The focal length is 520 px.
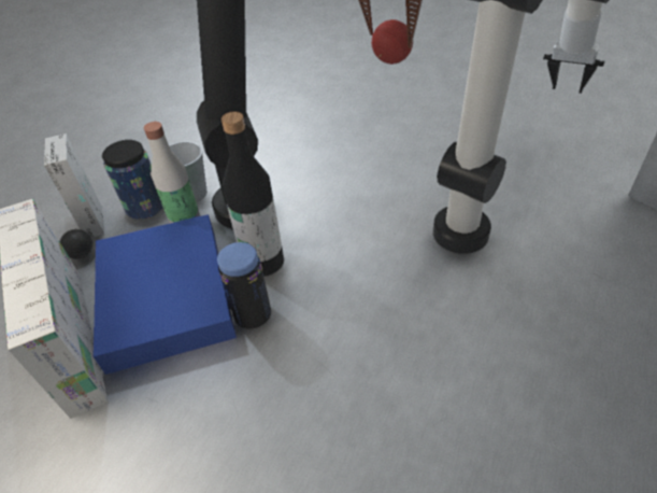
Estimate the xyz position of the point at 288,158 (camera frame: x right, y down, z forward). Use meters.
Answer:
(-0.089, -0.197, 1.172)

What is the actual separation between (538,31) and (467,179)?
97.3cm

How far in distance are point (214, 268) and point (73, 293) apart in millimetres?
225

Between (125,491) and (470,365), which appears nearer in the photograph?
(125,491)

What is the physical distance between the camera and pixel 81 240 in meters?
0.956

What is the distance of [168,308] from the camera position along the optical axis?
2.713ft

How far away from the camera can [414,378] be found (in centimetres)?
77.1

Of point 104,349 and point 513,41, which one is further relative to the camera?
point 104,349

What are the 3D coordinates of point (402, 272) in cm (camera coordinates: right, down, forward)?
(13.1, 4.7, 91.6)

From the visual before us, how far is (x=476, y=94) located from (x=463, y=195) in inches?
7.18

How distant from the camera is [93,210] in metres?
0.992

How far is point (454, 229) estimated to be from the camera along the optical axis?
93.1 cm

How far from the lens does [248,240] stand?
865 mm

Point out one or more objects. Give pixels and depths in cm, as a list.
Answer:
- ball (76, 243): 95.1 cm
- bottle (170, 177): 91.2 cm
- box (158, 295): 84.7 cm

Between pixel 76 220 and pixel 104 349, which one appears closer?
pixel 104 349

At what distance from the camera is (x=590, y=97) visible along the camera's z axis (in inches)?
50.27

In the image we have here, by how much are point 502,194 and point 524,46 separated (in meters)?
0.670

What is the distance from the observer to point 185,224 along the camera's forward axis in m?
0.963
